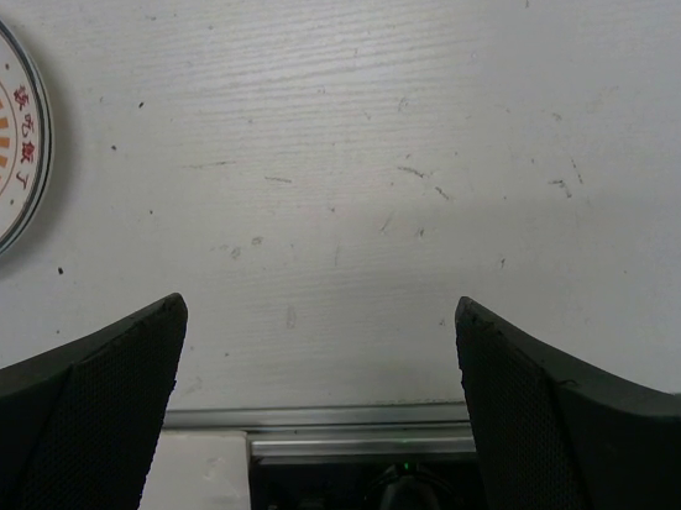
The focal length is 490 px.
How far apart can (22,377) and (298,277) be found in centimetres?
21.2

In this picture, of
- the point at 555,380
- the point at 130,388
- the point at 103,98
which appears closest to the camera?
the point at 555,380

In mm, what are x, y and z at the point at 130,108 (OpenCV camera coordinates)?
(-129, -90, 294)

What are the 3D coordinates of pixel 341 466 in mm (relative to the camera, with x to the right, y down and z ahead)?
(1, 133, 304)

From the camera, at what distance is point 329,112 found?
28.3cm

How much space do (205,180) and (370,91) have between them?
11.2 centimetres

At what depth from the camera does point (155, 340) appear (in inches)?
5.00

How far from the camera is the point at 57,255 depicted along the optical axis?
1.011ft

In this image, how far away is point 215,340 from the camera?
0.304 meters

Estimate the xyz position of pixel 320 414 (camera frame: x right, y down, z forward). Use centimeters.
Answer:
(-1.2, 10.0, 30.3)

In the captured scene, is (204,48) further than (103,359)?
Yes

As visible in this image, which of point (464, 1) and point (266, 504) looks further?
point (266, 504)

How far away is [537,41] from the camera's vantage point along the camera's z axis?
0.879ft

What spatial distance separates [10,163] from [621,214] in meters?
0.367

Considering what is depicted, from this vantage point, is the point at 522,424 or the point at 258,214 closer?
the point at 522,424

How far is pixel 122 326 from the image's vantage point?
0.384 feet

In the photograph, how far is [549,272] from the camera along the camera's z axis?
0.919 feet

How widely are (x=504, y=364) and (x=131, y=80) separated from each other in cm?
28.2

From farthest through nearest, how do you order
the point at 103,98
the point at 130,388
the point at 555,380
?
1. the point at 103,98
2. the point at 130,388
3. the point at 555,380

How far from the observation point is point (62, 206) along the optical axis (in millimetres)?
305

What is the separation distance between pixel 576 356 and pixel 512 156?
0.124m

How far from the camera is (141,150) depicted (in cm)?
29.6
